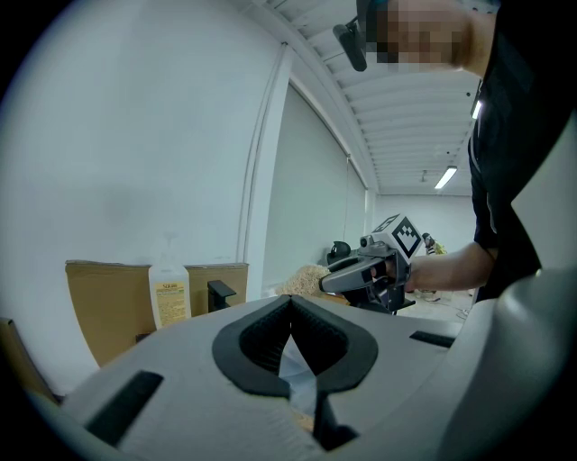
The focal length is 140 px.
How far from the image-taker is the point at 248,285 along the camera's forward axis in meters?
0.533

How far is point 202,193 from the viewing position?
0.413 meters

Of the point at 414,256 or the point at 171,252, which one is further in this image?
the point at 171,252

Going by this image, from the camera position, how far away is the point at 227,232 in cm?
49.5

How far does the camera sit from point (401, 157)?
2.092 meters

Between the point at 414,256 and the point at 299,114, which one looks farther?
the point at 299,114

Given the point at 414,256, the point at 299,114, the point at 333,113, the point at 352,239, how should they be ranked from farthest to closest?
1. the point at 352,239
2. the point at 333,113
3. the point at 299,114
4. the point at 414,256

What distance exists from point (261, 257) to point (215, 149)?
1.578 feet

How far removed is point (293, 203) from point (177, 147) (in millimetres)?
824

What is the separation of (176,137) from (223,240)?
0.401m

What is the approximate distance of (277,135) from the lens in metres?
0.615

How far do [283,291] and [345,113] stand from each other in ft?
7.124

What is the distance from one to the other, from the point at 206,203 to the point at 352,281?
479mm

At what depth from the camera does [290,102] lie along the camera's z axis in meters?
0.975

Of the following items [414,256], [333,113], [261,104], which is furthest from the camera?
[333,113]

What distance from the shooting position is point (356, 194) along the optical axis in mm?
2534

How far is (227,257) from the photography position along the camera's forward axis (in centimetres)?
49.6

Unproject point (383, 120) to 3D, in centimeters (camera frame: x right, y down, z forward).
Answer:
(142.0, -160.7, 145.7)

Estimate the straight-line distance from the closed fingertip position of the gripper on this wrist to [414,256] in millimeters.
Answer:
208

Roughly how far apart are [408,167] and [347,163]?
5.528 ft

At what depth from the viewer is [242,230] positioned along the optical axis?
0.534 metres

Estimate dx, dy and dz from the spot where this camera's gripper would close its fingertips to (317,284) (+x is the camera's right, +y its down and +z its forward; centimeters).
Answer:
(3.6, 3.2, 8.4)

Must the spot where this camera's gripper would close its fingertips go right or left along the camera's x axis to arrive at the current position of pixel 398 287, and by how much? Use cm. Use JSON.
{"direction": "right", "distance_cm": 17.9}

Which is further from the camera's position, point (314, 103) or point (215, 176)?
point (314, 103)

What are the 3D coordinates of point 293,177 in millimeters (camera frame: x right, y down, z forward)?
(40, -395, 1039)

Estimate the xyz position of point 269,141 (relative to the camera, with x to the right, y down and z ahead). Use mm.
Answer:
(-92, -409, 581)

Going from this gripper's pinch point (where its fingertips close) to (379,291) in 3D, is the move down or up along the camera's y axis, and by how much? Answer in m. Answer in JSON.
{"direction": "down", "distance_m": 0.052}
